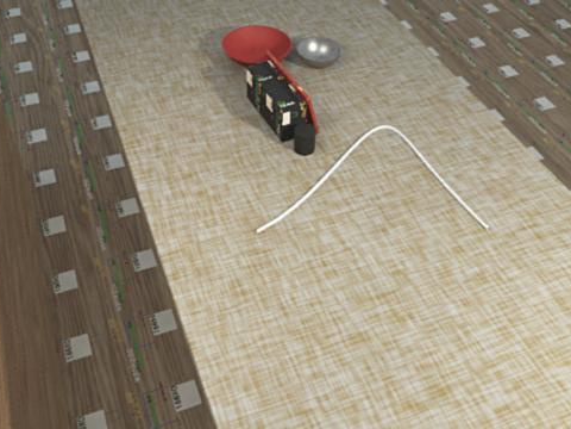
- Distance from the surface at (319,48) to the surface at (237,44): 15 centimetres
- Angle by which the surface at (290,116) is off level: 89°
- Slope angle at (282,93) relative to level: 0°
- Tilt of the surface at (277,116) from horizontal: 90°
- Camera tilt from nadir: 43°
